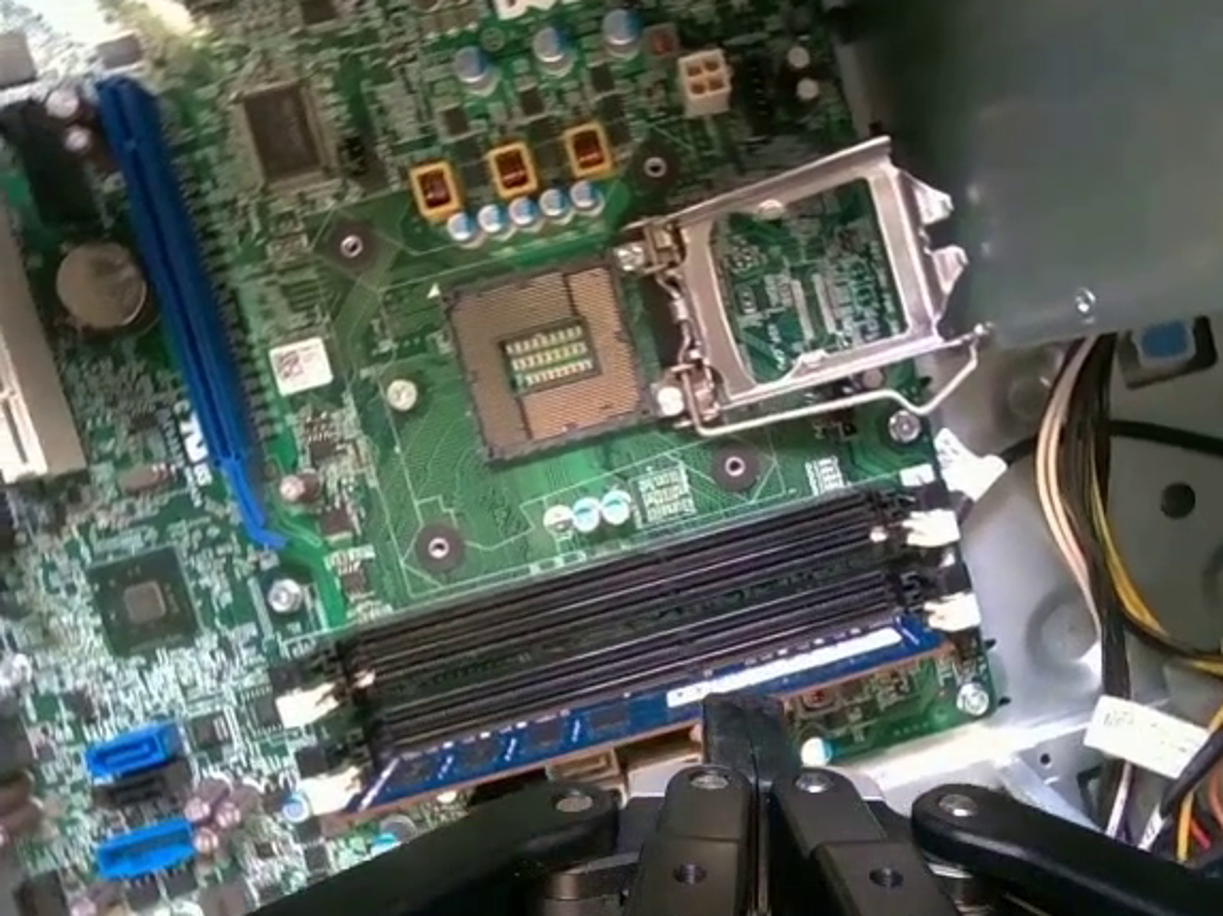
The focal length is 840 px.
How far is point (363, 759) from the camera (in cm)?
19.6
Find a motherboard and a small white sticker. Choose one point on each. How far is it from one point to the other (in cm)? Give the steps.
Motherboard: at (414, 473), depth: about 20.5 cm
Small white sticker: at (1138, 733), depth: about 19.2 cm
Difference in the image plane: about 18.0 cm
Depth difference = 20.5 - 19.2 = 1.3 cm
Distance = sqrt(difference in the image plane^2 + depth difference^2) = sqrt(18.0^2 + 1.3^2) = 18.0 cm
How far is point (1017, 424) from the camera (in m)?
0.221
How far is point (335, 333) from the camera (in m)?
0.202
